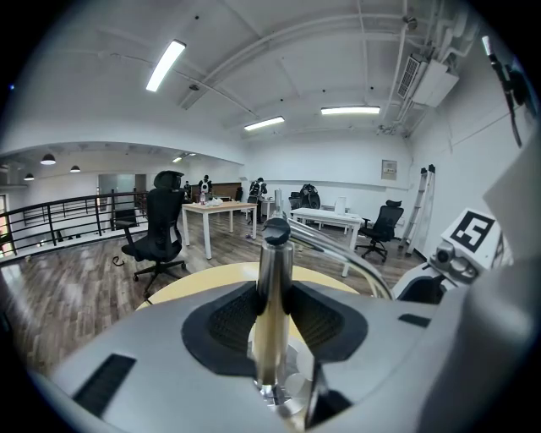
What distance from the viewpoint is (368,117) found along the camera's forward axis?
2.34 metres

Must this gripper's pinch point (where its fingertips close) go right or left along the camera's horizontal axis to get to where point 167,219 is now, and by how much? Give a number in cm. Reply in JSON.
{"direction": "left", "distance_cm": 97.4}

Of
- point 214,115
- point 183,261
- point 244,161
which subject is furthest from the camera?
point 244,161

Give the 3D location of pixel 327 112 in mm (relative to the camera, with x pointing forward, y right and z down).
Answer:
(2161, 1169, -2251)

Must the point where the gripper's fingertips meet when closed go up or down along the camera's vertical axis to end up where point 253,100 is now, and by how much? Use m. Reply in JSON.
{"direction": "up", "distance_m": 3.160}

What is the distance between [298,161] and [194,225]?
3843 millimetres

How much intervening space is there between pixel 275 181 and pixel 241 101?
2809 mm

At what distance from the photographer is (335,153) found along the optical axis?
11.311 ft

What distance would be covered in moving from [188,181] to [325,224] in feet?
21.24

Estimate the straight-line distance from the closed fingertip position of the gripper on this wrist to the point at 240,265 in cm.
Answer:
41.0

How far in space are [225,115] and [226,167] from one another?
2.57 meters

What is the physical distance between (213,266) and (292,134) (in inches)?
179.49

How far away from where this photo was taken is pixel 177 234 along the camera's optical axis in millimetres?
1186

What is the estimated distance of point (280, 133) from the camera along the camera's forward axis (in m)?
3.89

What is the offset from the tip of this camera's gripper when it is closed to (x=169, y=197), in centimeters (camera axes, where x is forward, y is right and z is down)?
(82.2, -91.4, -23.0)

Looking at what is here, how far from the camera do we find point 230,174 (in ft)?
18.56

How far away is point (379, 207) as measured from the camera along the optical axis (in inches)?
121.25

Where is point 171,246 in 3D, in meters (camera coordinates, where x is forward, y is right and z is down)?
(1.022, -0.979, 0.279)

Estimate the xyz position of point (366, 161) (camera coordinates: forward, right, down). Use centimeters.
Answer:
(304.0, 270.6, -164.1)

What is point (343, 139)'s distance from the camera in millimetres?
3232

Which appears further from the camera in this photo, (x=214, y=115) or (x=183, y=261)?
(x=214, y=115)

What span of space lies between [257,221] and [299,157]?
2563 millimetres

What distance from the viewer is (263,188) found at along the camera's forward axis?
3871 millimetres

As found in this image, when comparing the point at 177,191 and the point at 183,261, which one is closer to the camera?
the point at 177,191

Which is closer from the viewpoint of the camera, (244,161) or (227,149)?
(227,149)

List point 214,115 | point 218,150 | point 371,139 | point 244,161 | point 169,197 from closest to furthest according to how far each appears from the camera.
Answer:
1. point 169,197
2. point 371,139
3. point 214,115
4. point 218,150
5. point 244,161

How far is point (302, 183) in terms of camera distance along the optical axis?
4175 mm
